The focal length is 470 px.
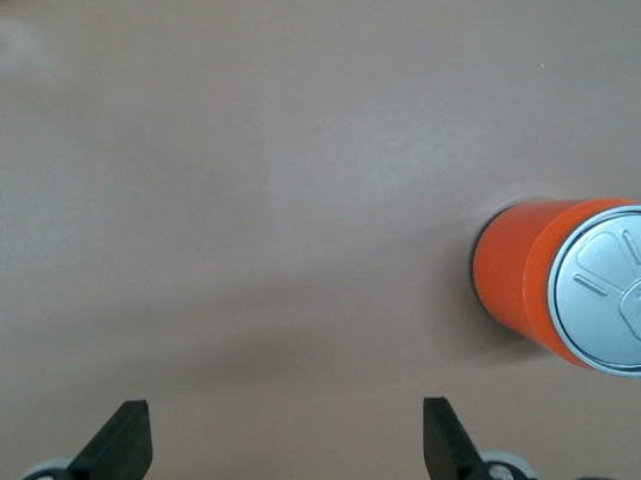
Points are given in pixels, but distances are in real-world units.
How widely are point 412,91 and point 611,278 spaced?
0.336m

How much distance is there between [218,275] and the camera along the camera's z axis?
0.644 m

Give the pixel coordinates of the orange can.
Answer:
(585, 284)

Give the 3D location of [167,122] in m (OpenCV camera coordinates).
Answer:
(-0.209, -0.160, 0.629)

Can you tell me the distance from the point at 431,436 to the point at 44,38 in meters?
0.717

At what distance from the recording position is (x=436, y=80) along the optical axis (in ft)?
2.039

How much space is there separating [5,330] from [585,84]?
873 mm

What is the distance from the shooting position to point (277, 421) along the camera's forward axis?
2.158 ft

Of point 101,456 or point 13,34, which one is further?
point 13,34

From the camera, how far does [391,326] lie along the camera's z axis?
0.647 meters

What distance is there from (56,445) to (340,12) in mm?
728

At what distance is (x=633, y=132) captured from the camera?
623mm

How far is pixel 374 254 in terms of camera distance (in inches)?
25.19

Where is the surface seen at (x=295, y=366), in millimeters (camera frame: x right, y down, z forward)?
(-35, 178, 652)

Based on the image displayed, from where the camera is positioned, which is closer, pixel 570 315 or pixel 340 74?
pixel 570 315

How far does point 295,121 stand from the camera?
627 millimetres

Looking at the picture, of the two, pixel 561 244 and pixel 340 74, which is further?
pixel 340 74

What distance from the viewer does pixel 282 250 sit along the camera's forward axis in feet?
2.101
